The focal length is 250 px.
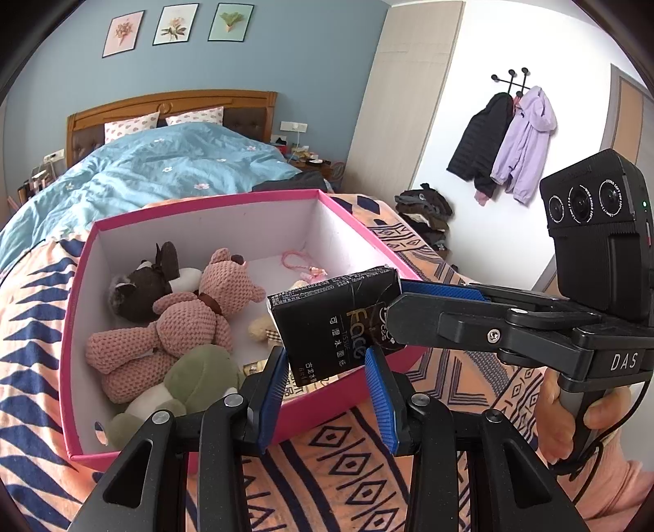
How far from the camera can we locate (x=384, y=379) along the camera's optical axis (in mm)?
89

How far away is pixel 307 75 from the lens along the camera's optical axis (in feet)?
5.008

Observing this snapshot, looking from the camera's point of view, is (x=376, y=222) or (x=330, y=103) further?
(x=330, y=103)

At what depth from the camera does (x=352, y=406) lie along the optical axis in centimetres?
21.1

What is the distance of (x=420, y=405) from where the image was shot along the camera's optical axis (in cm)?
7.4

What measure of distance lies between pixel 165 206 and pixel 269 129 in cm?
186.9

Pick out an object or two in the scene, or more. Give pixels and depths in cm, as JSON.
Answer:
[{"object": "pink box", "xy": [229, 201], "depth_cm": 25.5}, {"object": "green plush", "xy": [196, 376], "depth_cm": 14.9}, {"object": "blue duvet", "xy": [155, 172], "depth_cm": 81.6}, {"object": "pink teddy bear", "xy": [184, 319], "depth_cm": 17.9}, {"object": "black tissue pack", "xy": [335, 323], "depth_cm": 12.2}]

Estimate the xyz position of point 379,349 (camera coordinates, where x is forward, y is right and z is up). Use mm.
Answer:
(112, 24, -29)

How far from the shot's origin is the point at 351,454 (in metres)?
0.182

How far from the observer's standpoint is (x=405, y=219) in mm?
1497

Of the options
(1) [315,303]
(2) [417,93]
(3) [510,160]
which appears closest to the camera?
(1) [315,303]

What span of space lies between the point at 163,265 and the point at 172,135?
137.5 cm

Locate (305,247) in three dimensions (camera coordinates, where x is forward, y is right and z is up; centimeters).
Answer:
(36.4, -3.3, 5.8)

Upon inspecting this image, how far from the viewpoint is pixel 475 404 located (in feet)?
0.785

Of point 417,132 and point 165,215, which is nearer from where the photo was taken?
point 165,215

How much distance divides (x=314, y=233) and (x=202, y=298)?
0.589 ft

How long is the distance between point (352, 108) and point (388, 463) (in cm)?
250.5

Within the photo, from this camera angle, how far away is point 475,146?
3.653ft
